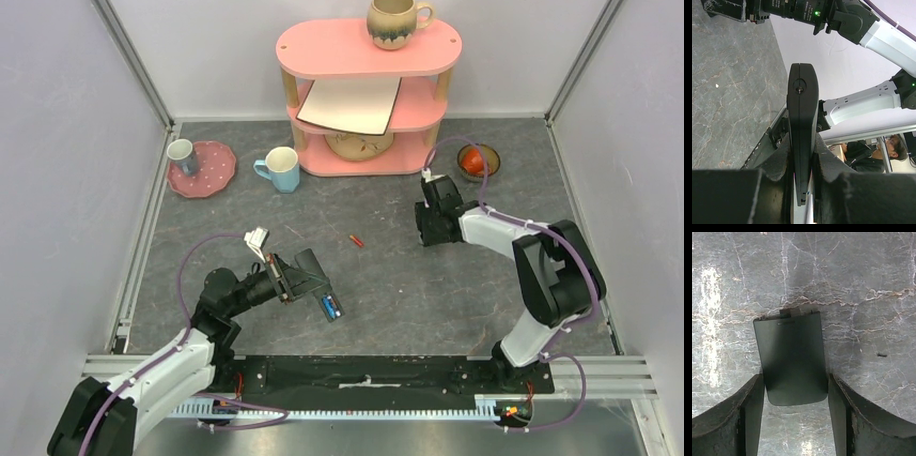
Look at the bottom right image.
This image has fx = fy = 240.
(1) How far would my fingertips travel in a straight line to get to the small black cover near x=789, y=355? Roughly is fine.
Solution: 0.02m
